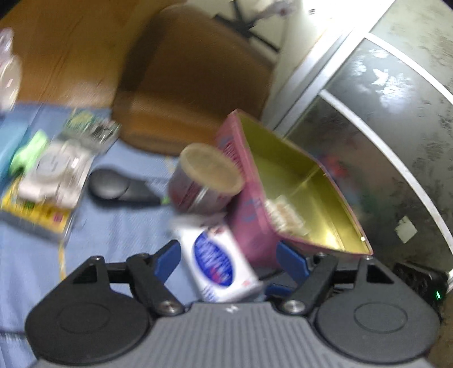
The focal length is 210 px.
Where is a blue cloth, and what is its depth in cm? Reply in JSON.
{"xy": [113, 231], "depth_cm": 16.7}
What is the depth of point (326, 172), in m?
0.487
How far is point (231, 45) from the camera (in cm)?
36.2
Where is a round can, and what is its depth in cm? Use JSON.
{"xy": [206, 181], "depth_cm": 21.2}
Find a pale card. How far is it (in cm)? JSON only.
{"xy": [286, 214], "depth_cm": 31.3}
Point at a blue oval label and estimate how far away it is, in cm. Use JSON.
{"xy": [218, 260], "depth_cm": 19.3}
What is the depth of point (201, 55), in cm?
34.7
